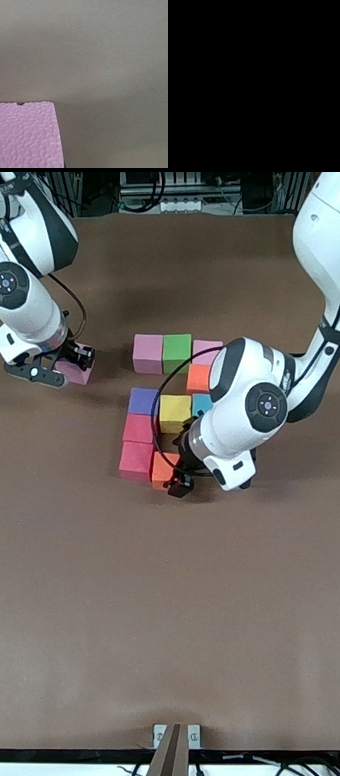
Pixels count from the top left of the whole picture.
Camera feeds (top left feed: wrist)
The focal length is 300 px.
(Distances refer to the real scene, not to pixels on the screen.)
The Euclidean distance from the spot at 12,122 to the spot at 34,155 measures 2.9 cm.
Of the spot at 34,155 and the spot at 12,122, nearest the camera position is the spot at 34,155.
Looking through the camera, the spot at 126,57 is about 17.7 cm away.
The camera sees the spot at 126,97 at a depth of 18.6 cm.
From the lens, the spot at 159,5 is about 16.8 cm away.
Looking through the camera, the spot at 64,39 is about 16.5 cm away.
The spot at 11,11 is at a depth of 15.4 cm.
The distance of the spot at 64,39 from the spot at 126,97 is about 5.3 cm.
